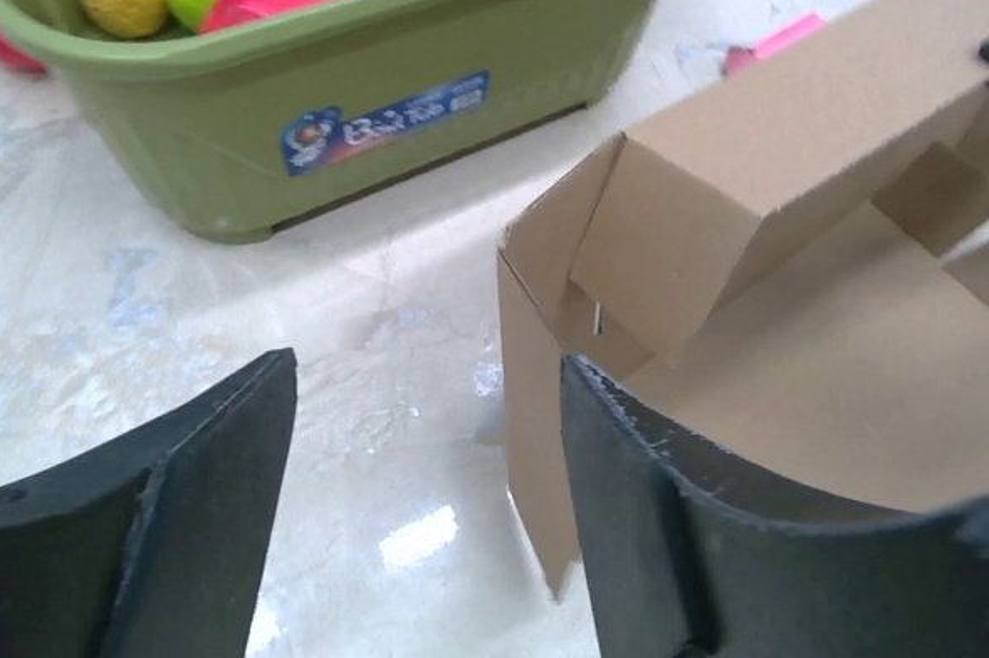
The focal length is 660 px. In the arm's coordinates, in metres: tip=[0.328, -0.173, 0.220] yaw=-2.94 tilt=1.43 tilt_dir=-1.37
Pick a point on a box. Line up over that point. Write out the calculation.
Box: pixel (659, 271)
Spot straight below the gripper: (427, 543)
Offset right in the image: about 0.077 m
Offset up in the image: about 0.059 m
Image right, in the arm's axes = (cos(yaw), sin(yaw)) = (cos(-2.94), sin(-2.94)) = (-0.980, -0.200)
Image up, in the arm's axes = (-sin(yaw), cos(yaw)) = (0.200, -0.980)
Move = offset right * image right + offset up * image up = 0.077 * (-0.980, -0.200) + 0.059 * (0.200, -0.980) = (-0.064, -0.073) m
Target = tip + move = (0.328, -0.173) + (-0.064, -0.073) = (0.264, -0.246) m
Distance to move = sqrt((-0.064)^2 + (-0.073)^2) = 0.097 m
Lined up before moving (within 0.02 m)? 0.097 >= 0.02, so no
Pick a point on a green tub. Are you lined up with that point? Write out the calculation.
Green tub: pixel (247, 128)
Spot straight below the gripper: (427, 543)
Offset right in the image: about -0.086 m
Offset up in the image: about 0.152 m
Image right, in the arm's axes = (cos(yaw), sin(yaw)) = (cos(-2.94), sin(-2.94)) = (-0.980, -0.200)
Image up, in the arm's axes = (-sin(yaw), cos(yaw)) = (0.200, -0.980)
Move = offset right * image right + offset up * image up = -0.086 * (-0.980, -0.200) + 0.152 * (0.200, -0.980) = (0.115, -0.132) m
Target = tip + move = (0.328, -0.173) + (0.115, -0.132) = (0.443, -0.305) m
Distance to move = sqrt(0.115^2 + (-0.132)^2) = 0.175 m
Lined up (within 0.02 m)? 0.175 >= 0.02, so no
